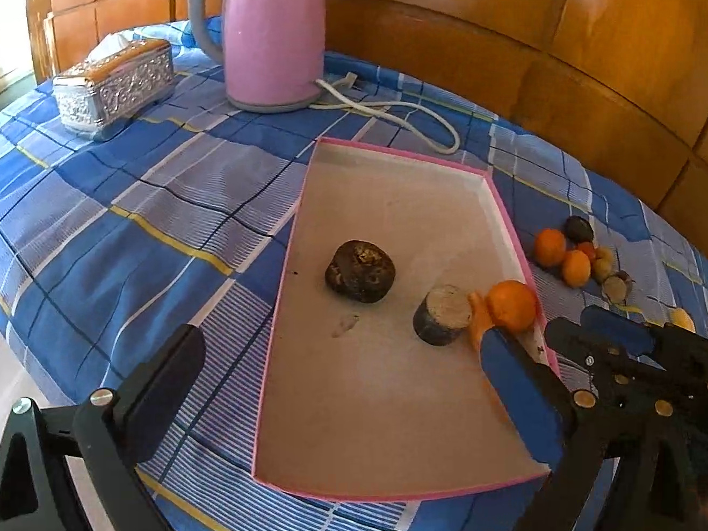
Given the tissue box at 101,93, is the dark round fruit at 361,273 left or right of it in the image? Right
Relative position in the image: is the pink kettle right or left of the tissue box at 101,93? Right
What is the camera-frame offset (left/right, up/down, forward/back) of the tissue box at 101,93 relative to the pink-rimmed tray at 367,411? Left by 12.7 inches / up by 11.1 inches / forward by 5.5 inches
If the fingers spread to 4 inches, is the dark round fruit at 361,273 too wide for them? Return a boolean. False
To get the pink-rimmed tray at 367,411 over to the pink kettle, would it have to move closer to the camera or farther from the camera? Farther
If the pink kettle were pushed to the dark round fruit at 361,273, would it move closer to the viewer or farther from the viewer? Closer
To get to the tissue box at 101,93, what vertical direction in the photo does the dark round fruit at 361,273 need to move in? Up
